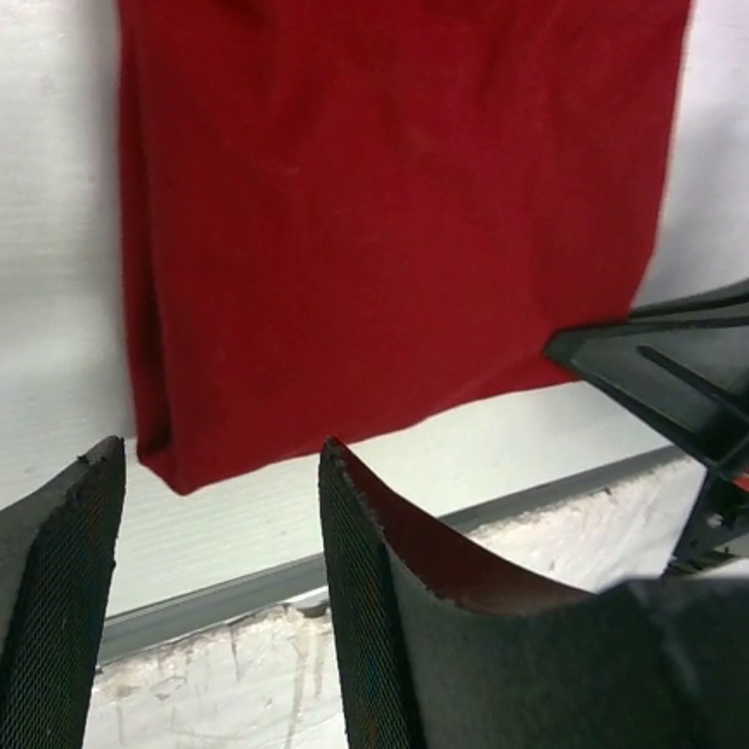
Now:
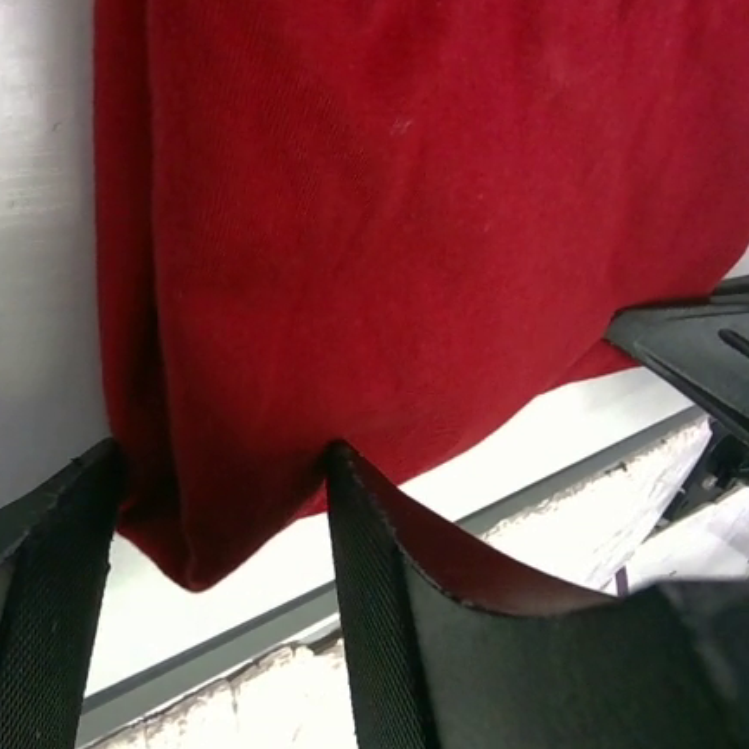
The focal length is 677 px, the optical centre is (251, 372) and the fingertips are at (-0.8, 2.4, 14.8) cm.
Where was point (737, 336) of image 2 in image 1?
[656, 352]
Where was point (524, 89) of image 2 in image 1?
[398, 153]
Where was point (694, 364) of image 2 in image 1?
[627, 379]
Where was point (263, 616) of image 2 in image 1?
[259, 576]
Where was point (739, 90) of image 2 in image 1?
[610, 154]
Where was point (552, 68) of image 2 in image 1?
[414, 138]
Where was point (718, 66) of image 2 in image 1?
[587, 138]
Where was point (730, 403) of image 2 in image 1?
[665, 414]
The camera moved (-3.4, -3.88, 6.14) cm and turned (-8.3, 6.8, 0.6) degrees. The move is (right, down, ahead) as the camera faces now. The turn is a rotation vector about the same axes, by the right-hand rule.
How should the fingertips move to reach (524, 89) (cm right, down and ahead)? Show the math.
Match in image 1: (398, 153)
Lens distortion: small
Without the rotation = (398, 153) rotated by (8.3, -6.8, -0.6) degrees = (319, 43)
Shift in x = 319 - 524 = -205 px
Pixels from centre = 319 - 251 = 68 px
Depth = (focal length * move right - pixels from centre * move ahead) / shift = (677 * (-3.4) - 68 * 6.14) / (-205) = (-2301.8 - 417.52) / (-205) = -2719.32 / (-205) = 13.3 cm
Right of the camera = (x - centre x) * depth / focal length = (524 - 251) * 13.3 / 677 = 5.4 cm
Down from the camera = (y - centre y) * depth / focal length = (89 - 372) * 13.3 / 677 = -5.6 cm
Offset = (right, down, depth) - fingertips = (5.4, -5.6, 13.3) - (-0.8, 2.4, 14.8) = (6.2, -8.0, -1.5) cm
Between the fingers? no
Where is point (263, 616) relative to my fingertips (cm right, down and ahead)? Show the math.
Match in image 1: (259, 576)
Lens distortion: small
Without the rotation = (259, 576) rotated by (8.3, -6.8, -0.6) degrees = (181, 474)
Shift in y = 474 - 616 = -142 px
Pixels from centre = 474 - 372 = 102 px
Depth = (focal length * move down - pixels from centre * move ahead) / shift = (677 * (-3.88) - 102 * 6.14) / (-142) = (-2626.76 - 626.28) / (-142) = -3253.04 / (-142) = 22.9 cm
Right of the camera = (x - centre x) * depth / focal length = (263 - 251) * 22.9 / 677 = 0.4 cm
Down from the camera = (y - centre y) * depth / focal length = (616 - 372) * 22.9 / 677 = 8.3 cm
Offset = (right, down, depth) - fingertips = (0.4, 8.3, 22.9) - (-0.8, 2.4, 14.8) = (1.2, 5.9, 8.1) cm
Between the fingers? no
